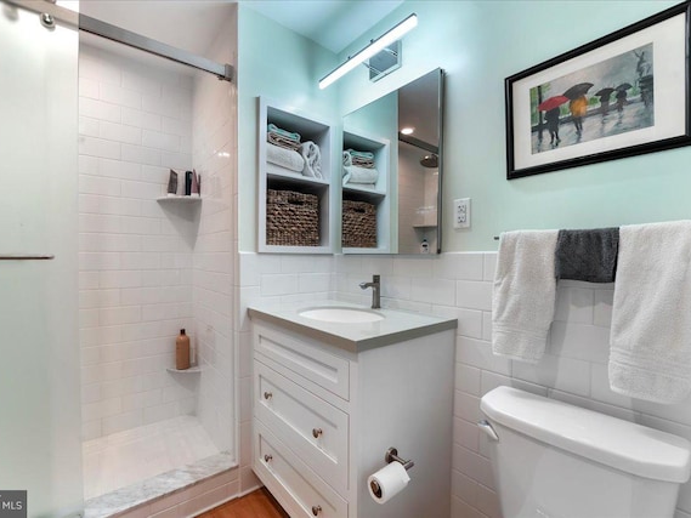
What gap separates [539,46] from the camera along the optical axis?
3.54 ft

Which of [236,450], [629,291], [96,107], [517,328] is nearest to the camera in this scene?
[629,291]

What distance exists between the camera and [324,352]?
1.06m

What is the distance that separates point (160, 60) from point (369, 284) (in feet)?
6.44

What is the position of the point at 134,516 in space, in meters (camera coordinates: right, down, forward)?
(-0.89, 1.08, 1.26)

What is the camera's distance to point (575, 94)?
1005mm

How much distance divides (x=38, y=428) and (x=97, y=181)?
1.42 meters

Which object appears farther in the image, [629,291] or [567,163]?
[567,163]

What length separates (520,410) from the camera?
0.91m

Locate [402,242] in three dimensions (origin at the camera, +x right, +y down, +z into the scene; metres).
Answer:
(0.27, -0.08, 1.48)

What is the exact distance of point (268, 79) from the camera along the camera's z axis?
1593mm

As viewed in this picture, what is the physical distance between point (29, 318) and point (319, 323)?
95 cm

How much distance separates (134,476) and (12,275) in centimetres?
118

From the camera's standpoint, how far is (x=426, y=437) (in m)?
1.16

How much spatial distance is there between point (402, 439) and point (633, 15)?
57.2 inches

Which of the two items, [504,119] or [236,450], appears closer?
[504,119]

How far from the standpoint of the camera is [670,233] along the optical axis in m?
0.77

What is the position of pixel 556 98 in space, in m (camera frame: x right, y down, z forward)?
(0.68, -0.52, 1.04)

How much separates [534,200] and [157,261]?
214 centimetres

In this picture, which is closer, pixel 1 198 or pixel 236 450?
pixel 1 198

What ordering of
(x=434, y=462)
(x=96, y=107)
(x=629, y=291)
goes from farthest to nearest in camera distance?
(x=96, y=107) > (x=434, y=462) > (x=629, y=291)

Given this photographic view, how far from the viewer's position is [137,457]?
1.67 metres

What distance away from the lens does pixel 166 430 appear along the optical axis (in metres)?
1.95
